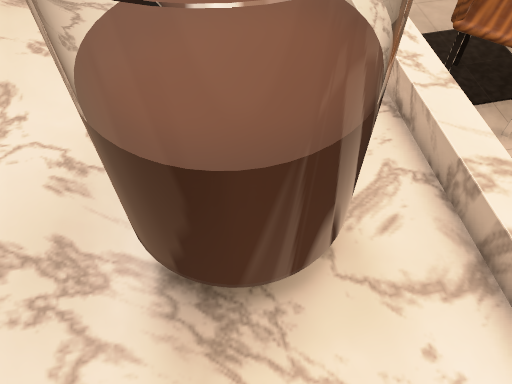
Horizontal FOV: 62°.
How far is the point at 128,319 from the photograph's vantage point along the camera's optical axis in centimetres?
45.4

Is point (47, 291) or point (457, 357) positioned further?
point (47, 291)

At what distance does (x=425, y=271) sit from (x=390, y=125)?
0.23 metres

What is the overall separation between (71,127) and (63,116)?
1.11 inches

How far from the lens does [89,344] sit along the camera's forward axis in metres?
0.44

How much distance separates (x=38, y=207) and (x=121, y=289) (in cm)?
16.4

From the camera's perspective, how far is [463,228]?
0.52m

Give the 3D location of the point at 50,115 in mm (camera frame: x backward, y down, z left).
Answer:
(-630, -112, 301)

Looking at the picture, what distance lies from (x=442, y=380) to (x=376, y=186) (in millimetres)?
235

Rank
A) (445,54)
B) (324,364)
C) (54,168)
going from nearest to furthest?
1. (324,364)
2. (54,168)
3. (445,54)

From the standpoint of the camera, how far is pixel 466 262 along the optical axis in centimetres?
48.9

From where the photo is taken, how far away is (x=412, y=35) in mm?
637

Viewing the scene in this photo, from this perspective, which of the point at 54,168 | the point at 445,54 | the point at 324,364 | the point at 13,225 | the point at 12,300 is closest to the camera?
the point at 324,364

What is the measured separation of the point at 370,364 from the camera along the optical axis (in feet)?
1.40

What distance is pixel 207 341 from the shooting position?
44.0 cm

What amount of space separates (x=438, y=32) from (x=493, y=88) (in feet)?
1.67

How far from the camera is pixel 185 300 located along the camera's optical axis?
46.5 centimetres

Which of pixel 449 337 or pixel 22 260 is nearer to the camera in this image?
pixel 449 337

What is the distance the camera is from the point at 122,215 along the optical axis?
0.53 meters

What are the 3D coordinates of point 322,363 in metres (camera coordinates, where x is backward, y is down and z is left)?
(-0.427, 0.170, -0.066)

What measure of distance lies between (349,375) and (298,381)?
0.05 m

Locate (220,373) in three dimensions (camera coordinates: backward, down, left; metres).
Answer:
(-0.422, 0.178, 0.035)
